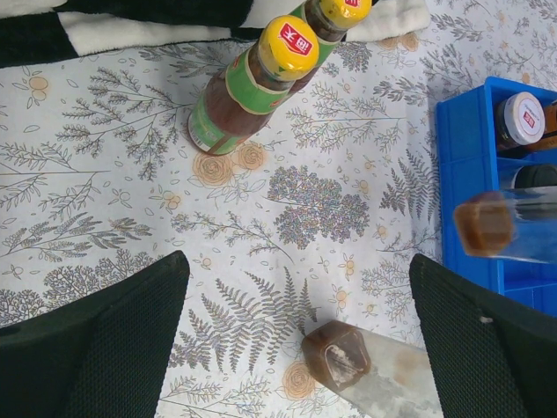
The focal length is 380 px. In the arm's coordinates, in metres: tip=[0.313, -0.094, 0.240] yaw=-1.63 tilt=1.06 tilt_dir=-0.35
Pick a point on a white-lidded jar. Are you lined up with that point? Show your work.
White-lidded jar: at (519, 113)
Going straight down, the gripper lands at: (188, 256)
Gap right in the picture ≈ 0.344 m
Gap up in the picture ≈ 0.164 m
Picture right, in the arm's axes = (cos(yaw), sin(yaw)) = (cos(-1.63), sin(-1.63)) = (-0.059, -0.998)
Picture up, in the arm's axes = (-sin(yaw), cos(yaw)) = (0.998, -0.059)
Move = gap right × picture right + gap up × picture up = 0.344 × (-0.059, -0.998) + 0.164 × (0.998, -0.059) = (0.143, -0.353) m
New position = tip + move = (0.313, -0.094) + (0.143, -0.353) = (0.456, -0.447) m
Distance to move = √(0.143² + (-0.353)²) = 0.381 m
Lined up (within 0.02 m)? 0.381 ≥ 0.02, so no
